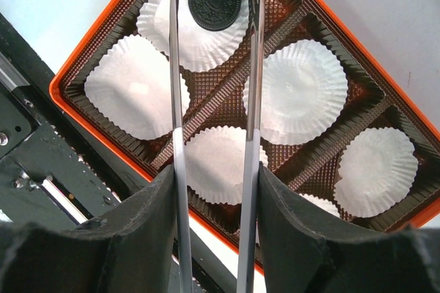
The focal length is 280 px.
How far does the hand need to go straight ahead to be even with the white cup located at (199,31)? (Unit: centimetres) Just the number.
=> 15.8
